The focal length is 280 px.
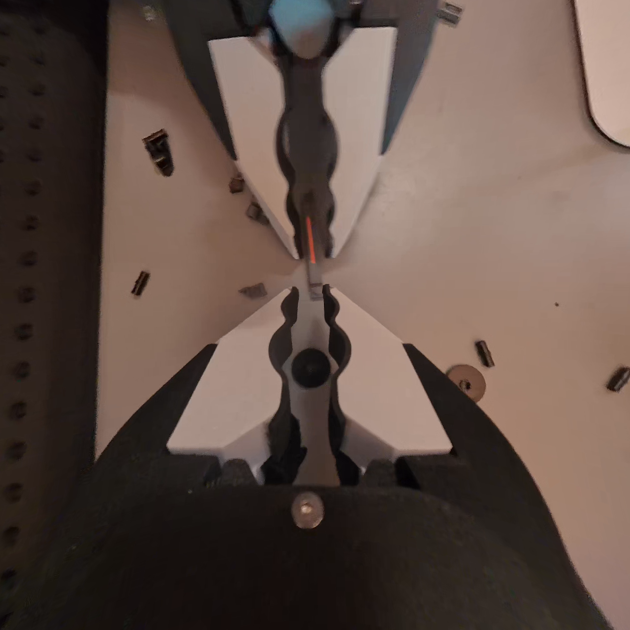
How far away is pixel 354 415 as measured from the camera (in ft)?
0.232

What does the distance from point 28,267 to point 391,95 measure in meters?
0.211

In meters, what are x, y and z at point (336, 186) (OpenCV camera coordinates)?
(0.010, -0.062, 0.136)

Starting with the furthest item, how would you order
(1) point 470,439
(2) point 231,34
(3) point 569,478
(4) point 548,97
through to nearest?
(4) point 548,97 > (3) point 569,478 > (2) point 231,34 > (1) point 470,439

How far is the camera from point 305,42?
11.2 centimetres

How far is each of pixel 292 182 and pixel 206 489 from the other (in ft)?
0.442

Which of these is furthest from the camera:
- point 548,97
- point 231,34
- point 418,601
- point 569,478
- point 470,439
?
point 548,97

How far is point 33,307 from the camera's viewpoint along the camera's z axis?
0.519 ft

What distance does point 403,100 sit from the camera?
0.112 metres

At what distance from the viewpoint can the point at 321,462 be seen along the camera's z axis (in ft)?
0.548

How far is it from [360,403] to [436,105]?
0.699ft

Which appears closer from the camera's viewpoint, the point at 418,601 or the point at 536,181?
the point at 418,601

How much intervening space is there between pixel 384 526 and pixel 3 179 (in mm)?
260

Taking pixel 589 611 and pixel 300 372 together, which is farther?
pixel 300 372

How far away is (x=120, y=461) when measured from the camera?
0.060 m

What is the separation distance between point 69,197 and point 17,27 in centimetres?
11.8

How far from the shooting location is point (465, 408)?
0.073 meters

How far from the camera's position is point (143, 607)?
3.8 cm

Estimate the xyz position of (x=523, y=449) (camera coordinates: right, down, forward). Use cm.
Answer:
(12.3, 7.9, 16.6)

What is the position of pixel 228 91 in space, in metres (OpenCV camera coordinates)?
(-0.035, -0.089, 0.112)

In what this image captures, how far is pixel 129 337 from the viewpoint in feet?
0.579

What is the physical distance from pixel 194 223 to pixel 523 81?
240 mm
